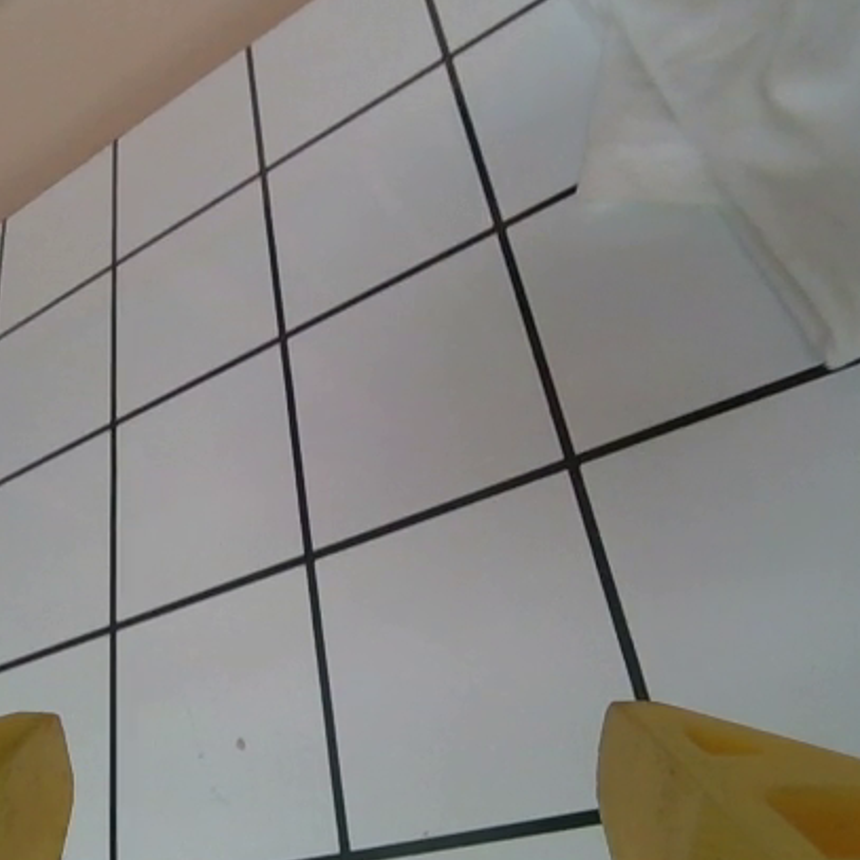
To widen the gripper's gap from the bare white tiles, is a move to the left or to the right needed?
left
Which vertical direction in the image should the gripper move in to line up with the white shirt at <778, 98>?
up
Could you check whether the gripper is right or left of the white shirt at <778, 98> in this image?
left
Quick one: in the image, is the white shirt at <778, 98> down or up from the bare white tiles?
up
